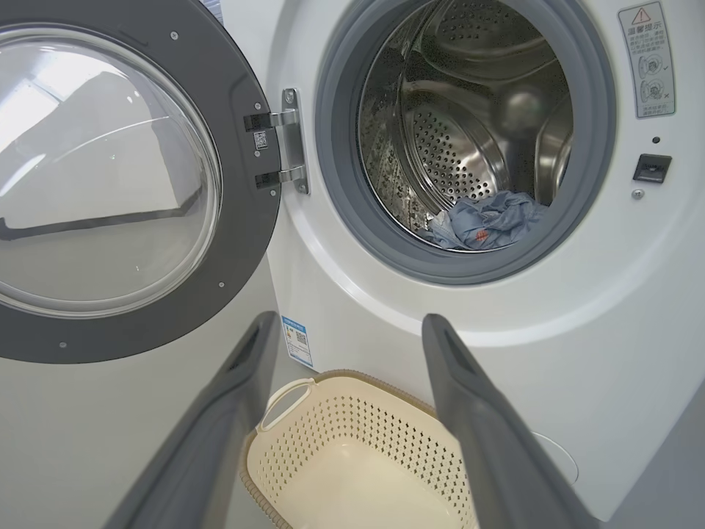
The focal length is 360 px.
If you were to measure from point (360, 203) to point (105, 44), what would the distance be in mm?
322

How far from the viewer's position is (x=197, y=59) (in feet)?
1.205

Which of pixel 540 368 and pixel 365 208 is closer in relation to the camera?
pixel 540 368

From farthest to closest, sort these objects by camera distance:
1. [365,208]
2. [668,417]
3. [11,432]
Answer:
1. [11,432]
2. [365,208]
3. [668,417]

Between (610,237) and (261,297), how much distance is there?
0.804m

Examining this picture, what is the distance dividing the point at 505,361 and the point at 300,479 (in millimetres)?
335

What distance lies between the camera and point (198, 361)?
30.15 inches

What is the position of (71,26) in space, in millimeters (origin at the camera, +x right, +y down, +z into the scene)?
(-252, -215, 305)

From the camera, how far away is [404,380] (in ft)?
1.792

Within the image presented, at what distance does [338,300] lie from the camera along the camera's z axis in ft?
1.830

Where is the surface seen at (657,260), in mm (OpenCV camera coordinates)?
(250, -3, 299)

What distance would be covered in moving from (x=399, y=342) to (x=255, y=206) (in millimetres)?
271

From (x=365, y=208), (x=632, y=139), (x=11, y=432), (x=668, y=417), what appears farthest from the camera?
(x=11, y=432)

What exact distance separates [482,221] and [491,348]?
171 mm

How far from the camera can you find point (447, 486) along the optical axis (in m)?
0.486

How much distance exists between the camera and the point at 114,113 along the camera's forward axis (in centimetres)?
33.8

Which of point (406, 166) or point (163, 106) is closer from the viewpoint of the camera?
point (163, 106)

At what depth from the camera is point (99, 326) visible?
41.3cm

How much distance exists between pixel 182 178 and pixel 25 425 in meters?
0.602

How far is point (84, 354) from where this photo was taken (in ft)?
1.377

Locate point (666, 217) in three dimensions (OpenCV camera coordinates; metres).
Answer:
(0.251, -0.038, 0.291)

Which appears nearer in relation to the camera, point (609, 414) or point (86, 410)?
point (609, 414)

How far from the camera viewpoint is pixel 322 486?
527mm
